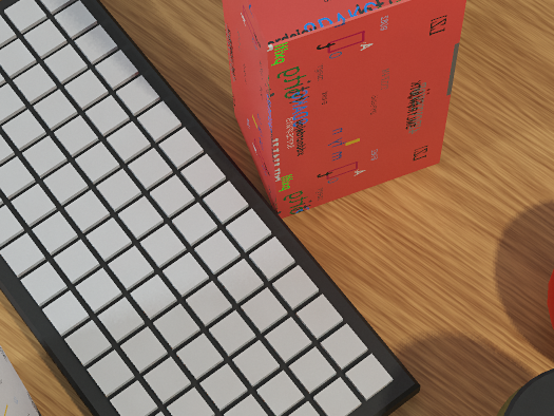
**Question:** Tell me which of the box near (340,50) and the keyboard near (132,235) sits nearer to the lens.
**Answer:** The box.

**Question:** distance from pixel (446,55) to the box near (340,50)?
**Answer:** 63 mm.

**Question:** Could you check if pixel (159,365) is closer to the camera than 520 mm? (Y/N)
**Answer:** N.

**Question:** how far is pixel (159,365) from the keyboard near (132,235) in real life
**Answer:** 70 mm.

**Question:** the depth at pixel (25,169)?
**Answer:** 756 mm.

**Question:** Q: distance between pixel (277,55) and pixel (25,169)?
**Answer:** 197 mm.

